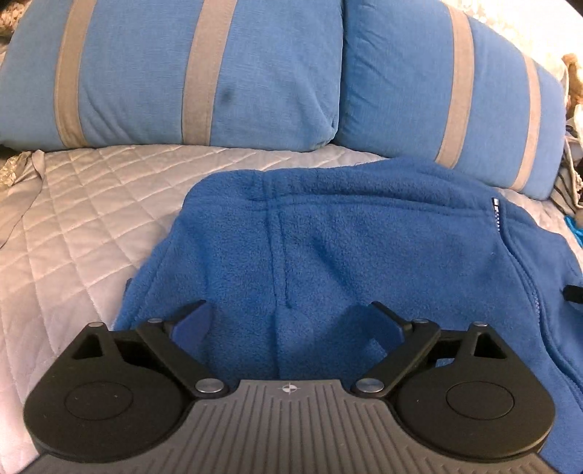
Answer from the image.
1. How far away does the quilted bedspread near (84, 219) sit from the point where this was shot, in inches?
About 8.0 in.
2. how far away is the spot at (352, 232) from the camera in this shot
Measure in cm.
I'd estimate 14.6 cm.
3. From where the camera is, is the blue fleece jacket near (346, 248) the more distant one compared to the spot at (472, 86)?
No.
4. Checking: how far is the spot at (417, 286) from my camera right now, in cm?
Close to 13.7 cm.
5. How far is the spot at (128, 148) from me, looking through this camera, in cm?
Somewhere near 30.5 cm.
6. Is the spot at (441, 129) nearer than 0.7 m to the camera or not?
Yes.
